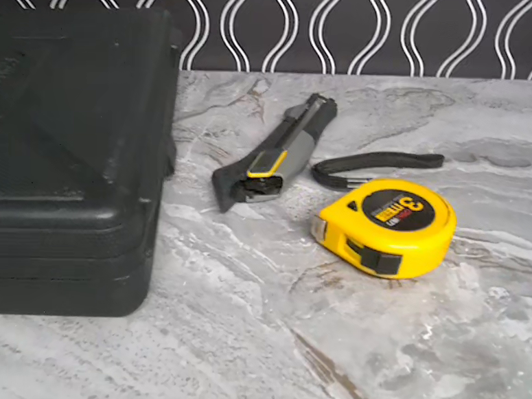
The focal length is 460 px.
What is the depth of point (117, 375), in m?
0.206
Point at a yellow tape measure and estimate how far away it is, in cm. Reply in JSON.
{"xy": [391, 226], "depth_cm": 23.0}
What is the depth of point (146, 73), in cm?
27.5
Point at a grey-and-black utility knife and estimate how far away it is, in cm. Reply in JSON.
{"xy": [254, 180], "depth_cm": 27.7}
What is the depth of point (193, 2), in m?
0.427
